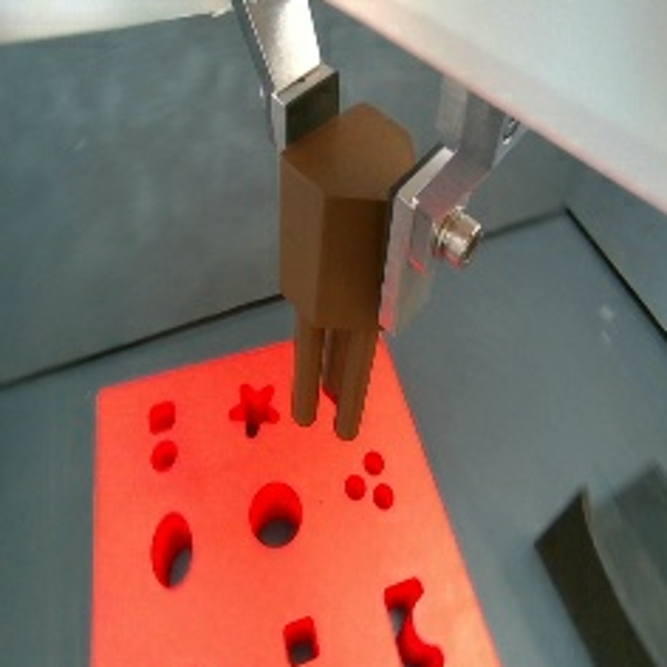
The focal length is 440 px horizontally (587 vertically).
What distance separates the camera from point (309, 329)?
6.42 inches

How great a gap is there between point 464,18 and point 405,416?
0.284 metres

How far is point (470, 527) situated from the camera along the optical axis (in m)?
0.353

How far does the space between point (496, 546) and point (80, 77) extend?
0.455 m

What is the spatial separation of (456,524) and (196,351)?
0.259 m

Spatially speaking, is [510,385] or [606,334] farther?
[606,334]

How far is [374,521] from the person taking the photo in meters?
0.299

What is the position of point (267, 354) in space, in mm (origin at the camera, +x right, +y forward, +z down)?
(-54, 360, 13)

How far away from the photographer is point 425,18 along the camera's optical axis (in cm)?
7.6

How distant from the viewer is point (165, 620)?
0.854 ft

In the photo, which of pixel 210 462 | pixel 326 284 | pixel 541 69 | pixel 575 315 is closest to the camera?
pixel 541 69

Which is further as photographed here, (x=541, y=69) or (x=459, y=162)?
(x=459, y=162)

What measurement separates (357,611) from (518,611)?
13.6cm

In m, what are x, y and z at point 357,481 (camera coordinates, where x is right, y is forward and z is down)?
(0.017, 0.319, 0.081)

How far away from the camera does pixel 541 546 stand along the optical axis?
1.120 feet

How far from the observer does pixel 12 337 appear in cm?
38.0

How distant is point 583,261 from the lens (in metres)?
0.515

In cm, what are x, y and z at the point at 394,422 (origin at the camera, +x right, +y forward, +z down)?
(4.6, 33.7, 5.1)

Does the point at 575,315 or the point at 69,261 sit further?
the point at 575,315

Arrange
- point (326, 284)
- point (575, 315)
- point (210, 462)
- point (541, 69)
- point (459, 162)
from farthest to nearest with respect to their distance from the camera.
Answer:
point (575, 315)
point (210, 462)
point (326, 284)
point (459, 162)
point (541, 69)

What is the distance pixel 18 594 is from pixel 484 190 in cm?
51.6

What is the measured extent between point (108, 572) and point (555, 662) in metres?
0.306

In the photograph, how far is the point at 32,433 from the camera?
1.204ft
